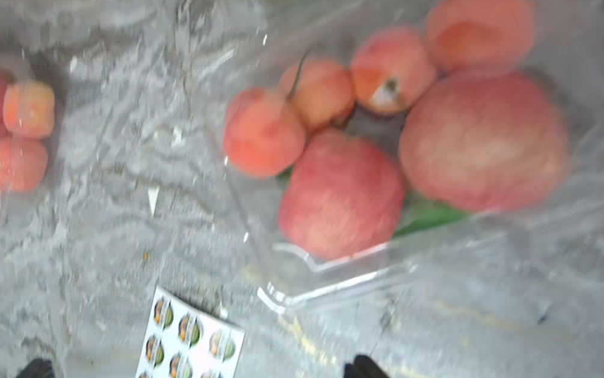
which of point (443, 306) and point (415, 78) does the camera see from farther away Point (443, 306).
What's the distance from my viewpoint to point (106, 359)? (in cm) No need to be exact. Approximately 32 cm.
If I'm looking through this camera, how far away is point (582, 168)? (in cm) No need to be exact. Approximately 25 cm.
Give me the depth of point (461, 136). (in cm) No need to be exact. Approximately 20 cm.
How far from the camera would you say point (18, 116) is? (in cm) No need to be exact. Approximately 29 cm.
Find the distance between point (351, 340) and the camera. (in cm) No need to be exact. Approximately 28 cm.
